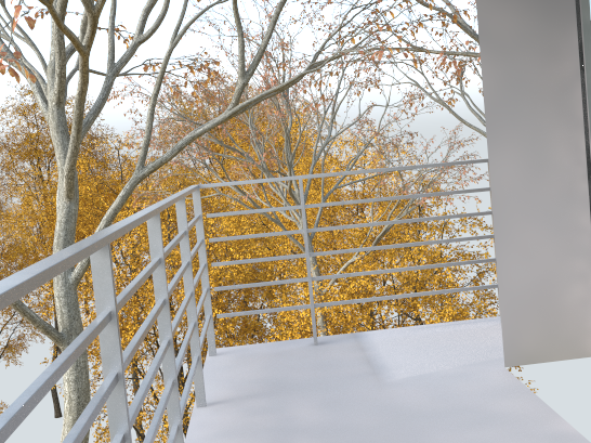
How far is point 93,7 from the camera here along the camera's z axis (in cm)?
1369

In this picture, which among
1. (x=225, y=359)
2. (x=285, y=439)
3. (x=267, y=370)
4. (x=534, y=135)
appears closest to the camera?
(x=285, y=439)

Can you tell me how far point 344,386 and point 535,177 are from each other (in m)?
1.30

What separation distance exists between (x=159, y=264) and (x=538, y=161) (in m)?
2.01

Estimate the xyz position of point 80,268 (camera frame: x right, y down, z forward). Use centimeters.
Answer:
(-346, 75, 1602)

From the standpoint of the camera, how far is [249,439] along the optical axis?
3.74m

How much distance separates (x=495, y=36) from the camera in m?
4.28

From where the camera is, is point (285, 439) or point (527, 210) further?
point (527, 210)

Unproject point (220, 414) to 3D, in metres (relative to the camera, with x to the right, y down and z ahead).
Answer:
(-0.32, 0.82, 4.15)

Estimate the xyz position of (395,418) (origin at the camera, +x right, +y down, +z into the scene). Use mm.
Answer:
(397, 780, 3785)

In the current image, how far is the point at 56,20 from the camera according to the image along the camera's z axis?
41.9ft

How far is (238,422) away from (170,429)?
0.81 meters

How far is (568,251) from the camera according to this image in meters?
4.37

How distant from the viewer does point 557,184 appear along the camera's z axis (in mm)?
4343

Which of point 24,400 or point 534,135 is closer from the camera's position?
point 24,400

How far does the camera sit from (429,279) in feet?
153

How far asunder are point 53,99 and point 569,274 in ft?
42.7

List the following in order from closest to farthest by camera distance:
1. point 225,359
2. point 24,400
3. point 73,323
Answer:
point 24,400 → point 225,359 → point 73,323

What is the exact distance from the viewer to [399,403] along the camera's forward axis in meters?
3.99

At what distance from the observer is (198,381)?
4293 mm

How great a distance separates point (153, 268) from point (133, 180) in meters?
13.3

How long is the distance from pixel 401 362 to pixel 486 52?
61.7 inches
